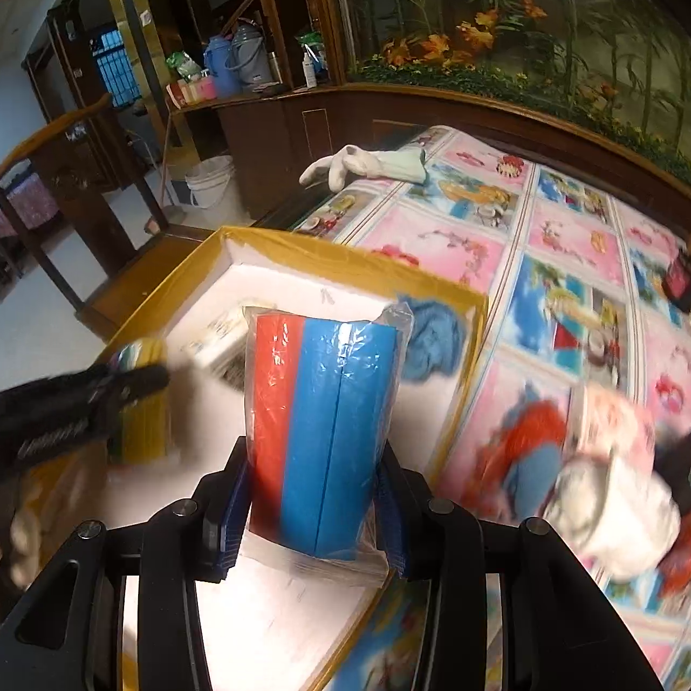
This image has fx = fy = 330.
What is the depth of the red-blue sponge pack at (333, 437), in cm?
10.1
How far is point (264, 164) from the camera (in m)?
1.350
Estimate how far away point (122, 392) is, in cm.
14.9
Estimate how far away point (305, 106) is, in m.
1.080
